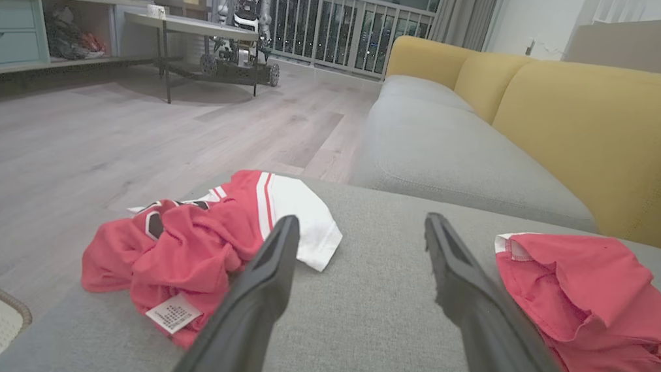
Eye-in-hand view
Prompt: Judge whether the low table at (196, 29) lies more than 400 centimetres away from the camera.
Response: nope

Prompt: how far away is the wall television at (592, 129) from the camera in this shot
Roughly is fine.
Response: no wall television visible

Prompt: Where in the image can you see any jersey?
Response: (203, 255)

